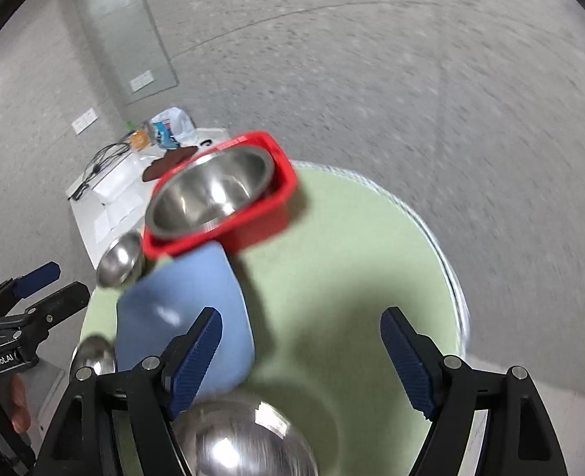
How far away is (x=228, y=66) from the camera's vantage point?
55.9 cm

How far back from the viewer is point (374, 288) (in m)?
0.269

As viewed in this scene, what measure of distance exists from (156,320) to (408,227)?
0.336m

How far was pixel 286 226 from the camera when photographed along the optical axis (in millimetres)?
353

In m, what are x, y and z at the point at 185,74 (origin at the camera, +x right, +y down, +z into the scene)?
(-0.364, -0.550, 0.676)

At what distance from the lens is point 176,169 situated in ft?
1.337

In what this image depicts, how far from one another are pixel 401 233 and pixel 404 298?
0.091 m

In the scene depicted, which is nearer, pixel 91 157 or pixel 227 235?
pixel 227 235

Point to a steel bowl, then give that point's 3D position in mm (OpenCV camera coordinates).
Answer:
[247, 455], at (-37, 171, 143)

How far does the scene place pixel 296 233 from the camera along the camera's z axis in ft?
1.145

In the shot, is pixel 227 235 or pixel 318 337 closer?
pixel 318 337

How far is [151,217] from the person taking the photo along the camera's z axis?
32.8cm

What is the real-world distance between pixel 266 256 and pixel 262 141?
0.650 ft

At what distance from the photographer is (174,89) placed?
2.531ft

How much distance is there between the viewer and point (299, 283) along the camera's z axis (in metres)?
0.298

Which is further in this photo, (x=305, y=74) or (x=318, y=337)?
(x=305, y=74)

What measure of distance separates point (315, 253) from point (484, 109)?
376 mm

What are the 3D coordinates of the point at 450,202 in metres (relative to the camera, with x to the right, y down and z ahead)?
(0.351, -0.080, 0.485)

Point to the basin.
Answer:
(272, 219)
